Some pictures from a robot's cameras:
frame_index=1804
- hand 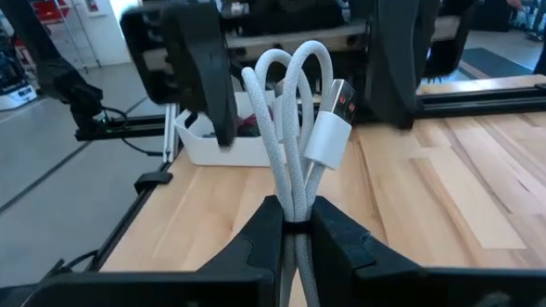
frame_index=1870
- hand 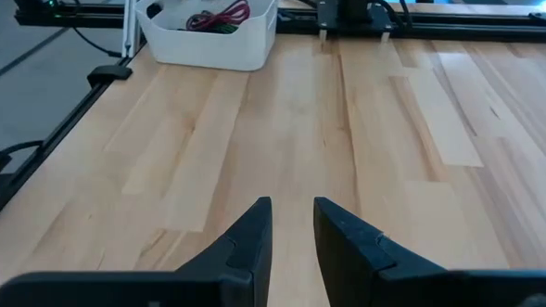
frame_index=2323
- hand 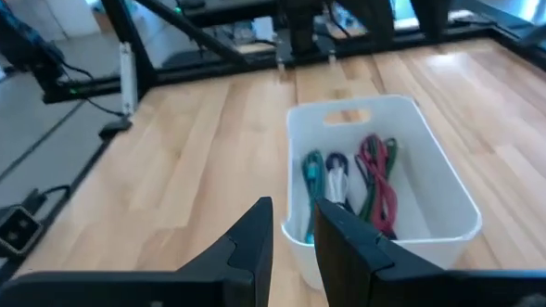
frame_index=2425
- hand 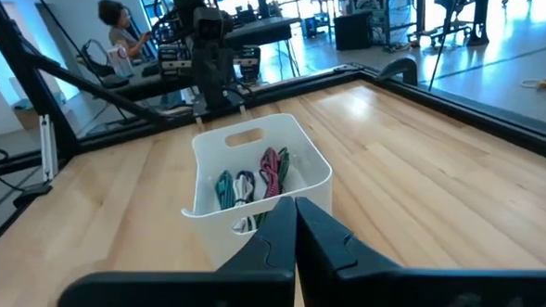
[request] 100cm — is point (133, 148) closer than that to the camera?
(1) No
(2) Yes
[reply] 2
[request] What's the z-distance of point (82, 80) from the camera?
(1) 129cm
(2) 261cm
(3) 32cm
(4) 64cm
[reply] 4
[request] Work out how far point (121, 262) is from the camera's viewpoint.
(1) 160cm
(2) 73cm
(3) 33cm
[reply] 3
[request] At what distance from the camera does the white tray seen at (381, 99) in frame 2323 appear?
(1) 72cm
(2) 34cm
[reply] 2
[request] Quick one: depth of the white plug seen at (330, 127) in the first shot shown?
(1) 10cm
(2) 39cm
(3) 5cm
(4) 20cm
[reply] 1
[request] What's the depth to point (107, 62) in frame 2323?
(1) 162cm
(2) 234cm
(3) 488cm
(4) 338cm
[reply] 4
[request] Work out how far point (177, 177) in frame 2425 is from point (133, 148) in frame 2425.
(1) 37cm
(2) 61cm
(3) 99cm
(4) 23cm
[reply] 4
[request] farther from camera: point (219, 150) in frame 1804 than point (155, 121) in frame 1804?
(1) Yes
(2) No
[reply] 2
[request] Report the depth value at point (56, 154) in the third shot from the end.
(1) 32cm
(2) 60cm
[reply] 1
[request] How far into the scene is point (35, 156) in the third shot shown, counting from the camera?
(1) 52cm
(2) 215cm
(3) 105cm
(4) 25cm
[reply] 2
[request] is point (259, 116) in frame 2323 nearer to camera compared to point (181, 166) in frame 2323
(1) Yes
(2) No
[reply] 2
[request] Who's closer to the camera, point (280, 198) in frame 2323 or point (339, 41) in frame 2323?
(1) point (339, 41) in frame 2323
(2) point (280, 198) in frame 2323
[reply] 2
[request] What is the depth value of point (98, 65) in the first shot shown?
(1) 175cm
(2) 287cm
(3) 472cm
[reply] 3
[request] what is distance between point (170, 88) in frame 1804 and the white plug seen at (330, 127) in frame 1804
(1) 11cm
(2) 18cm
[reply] 1
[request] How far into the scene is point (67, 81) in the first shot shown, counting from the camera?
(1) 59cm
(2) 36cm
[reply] 1
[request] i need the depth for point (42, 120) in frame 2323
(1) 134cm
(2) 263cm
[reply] 2
